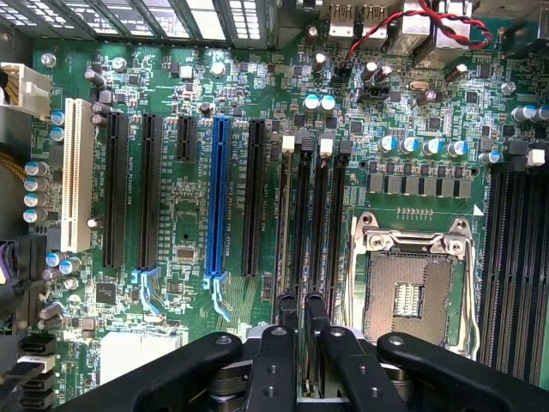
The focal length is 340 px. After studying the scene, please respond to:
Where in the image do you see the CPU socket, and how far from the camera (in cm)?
[411, 287], 20.1 cm

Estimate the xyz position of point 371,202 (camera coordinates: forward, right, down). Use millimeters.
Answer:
(201, 58, -5)

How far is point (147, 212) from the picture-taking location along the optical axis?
195 mm

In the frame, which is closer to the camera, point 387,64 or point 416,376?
point 416,376

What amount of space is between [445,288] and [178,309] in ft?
0.530

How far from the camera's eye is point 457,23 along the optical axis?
0.167 metres

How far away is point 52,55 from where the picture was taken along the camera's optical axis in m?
0.197

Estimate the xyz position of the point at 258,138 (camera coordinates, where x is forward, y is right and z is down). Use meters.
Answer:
(0.192, -0.009, -0.041)

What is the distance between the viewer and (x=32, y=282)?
190 mm

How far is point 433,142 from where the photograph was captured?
0.192 m

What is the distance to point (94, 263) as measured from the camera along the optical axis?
8.07 inches

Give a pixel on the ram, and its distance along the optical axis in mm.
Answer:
(286, 206), 199 mm

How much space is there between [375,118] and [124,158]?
0.492ft

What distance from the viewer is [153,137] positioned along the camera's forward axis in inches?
7.56

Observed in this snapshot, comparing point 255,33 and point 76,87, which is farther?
point 76,87

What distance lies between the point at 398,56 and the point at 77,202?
20.3 centimetres

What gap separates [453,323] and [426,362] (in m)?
0.131

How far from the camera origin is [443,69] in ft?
0.647

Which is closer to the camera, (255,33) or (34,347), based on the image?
(255,33)
